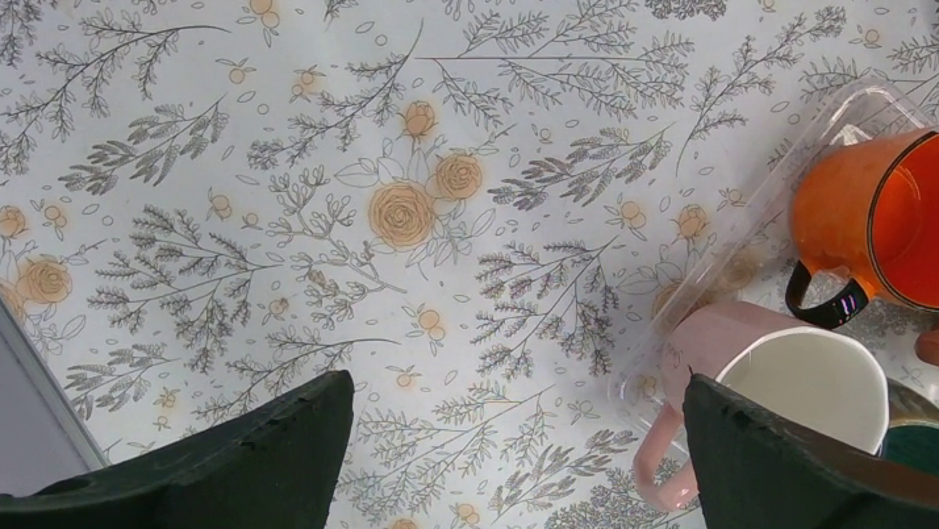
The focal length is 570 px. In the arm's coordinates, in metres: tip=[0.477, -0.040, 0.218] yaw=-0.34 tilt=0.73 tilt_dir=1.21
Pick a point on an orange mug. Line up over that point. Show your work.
Orange mug: at (923, 207)
Where the gripper would land: (511, 294)
Error right in the image ≈ 0.242 m
Error up in the image ≈ 0.055 m
Image right, in the arm's axes = (cos(yaw), sin(yaw)) = (cos(-0.34), sin(-0.34)) = (0.943, -0.333)
Image up, in the arm's axes = (-sin(yaw), cos(yaw)) = (0.333, 0.943)
Move = error right · image right + error up · image up = 0.242 · (0.943, -0.333) + 0.055 · (0.333, 0.943) = (0.247, -0.029) m
Goal = tip + move = (0.477, -0.040) + (0.247, -0.029) = (0.724, -0.069) m
Length of the move = √(0.247² + (-0.029)²) = 0.249 m
Already lined up (within 0.02 m)? 0.249 ≥ 0.02, so no
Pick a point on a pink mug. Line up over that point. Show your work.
Pink mug: at (792, 365)
Where the gripper would land: (511, 294)
Error right in the image ≈ 0.148 m
Error up in the image ≈ -0.029 m
Image right, in the arm's axes = (cos(yaw), sin(yaw)) = (cos(-0.34), sin(-0.34)) = (0.943, -0.333)
Image up, in the arm's axes = (-sin(yaw), cos(yaw)) = (0.333, 0.943)
Move = error right · image right + error up · image up = 0.148 · (0.943, -0.333) + (-0.029) · (0.333, 0.943) = (0.130, -0.077) m
Goal = tip + move = (0.477, -0.040) + (0.130, -0.077) = (0.607, -0.117) m
Length of the move = √(0.130² + (-0.077)²) = 0.151 m
Already lined up (within 0.02 m)? 0.151 ≥ 0.02, so no
